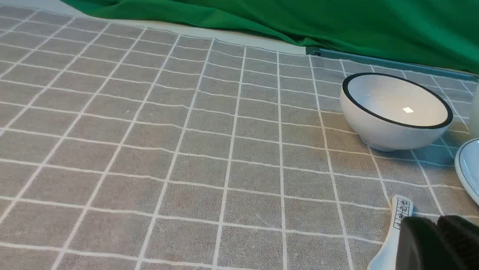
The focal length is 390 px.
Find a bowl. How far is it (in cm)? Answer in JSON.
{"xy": [400, 124], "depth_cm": 36.0}
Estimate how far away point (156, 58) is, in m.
0.502
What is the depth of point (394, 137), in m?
0.369
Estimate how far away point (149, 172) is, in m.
0.329
